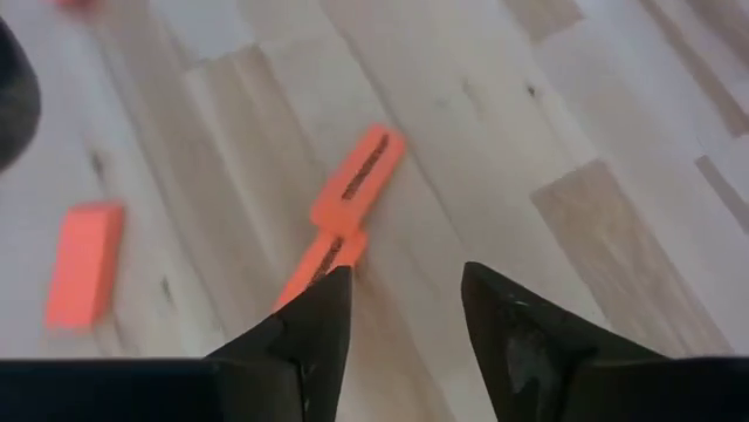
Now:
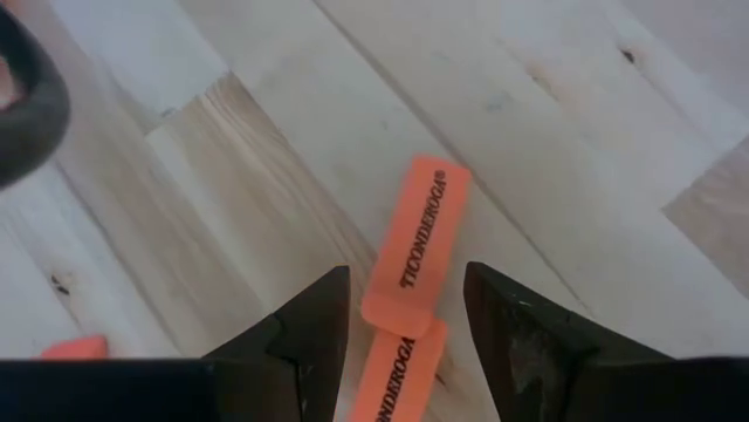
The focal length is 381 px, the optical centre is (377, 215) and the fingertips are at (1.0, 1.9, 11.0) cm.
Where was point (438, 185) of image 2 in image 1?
[382, 143]
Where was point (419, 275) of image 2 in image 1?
[355, 195]
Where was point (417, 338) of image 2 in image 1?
[345, 237]
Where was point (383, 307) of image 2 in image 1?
[327, 211]
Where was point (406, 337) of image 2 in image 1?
[339, 235]
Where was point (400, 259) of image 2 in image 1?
[345, 183]
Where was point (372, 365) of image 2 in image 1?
[312, 252]
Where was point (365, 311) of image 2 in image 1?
[313, 214]
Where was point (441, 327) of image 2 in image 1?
[364, 235]
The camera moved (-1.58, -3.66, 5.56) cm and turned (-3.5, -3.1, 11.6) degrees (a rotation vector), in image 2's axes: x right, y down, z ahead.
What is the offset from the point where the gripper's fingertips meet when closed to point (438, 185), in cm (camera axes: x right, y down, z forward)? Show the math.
Same point in image 1: (382, 143)
Lens distortion: small
Without the rotation = (382, 143) rotated by (3.5, 3.1, -11.6) degrees = (386, 117)
Parallax in y = 117 - 185 = -68 px
Pixels from centre = 117 - 215 = -98 px
Depth = (focal length * move down - pixels from centre * move ahead) / parallax = (381 * (-3.66) - (-98) * 5.56) / (-68) = (-1394.46 - (-544.88)) / (-68) = -849.58 / (-68) = 12.5 cm
Right of the camera = (x - centre x) * depth / focal length = (438 - 377) * 12.5 / 381 = 2.0 cm
Down from the camera = (y - centre y) * depth / focal length = (185 - 215) * 12.5 / 381 = -1.0 cm
Offset = (right, down, depth) - fingertips = (2.0, -1.0, 12.5) - (1.0, 1.9, 11.0) = (1.0, -2.9, 1.5) cm
Between the fingers? no
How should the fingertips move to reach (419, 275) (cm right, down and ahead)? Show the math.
Same point in image 1: (355, 195)
Lens distortion: small
Without the rotation = (355, 195) rotated by (3.5, 3.1, -11.6) degrees = (370, 175)
Parallax in y = 175 - 275 = -100 px
Pixels from centre = 175 - 215 = -40 px
Depth = (focal length * move down - pixels from centre * move ahead) / parallax = (381 * (-3.66) - (-40) * 5.56) / (-100) = (-1394.46 - (-222.4)) / (-100) = -1172.06 / (-100) = 11.7 cm
Right of the camera = (x - centre x) * depth / focal length = (419 - 377) * 11.7 / 381 = 1.3 cm
Down from the camera = (y - centre y) * depth / focal length = (275 - 215) * 11.7 / 381 = 1.8 cm
Offset = (right, down, depth) - fingertips = (1.3, 1.8, 11.7) - (1.0, 1.9, 11.0) = (0.3, -0.1, 0.7) cm
Between the fingers? maybe
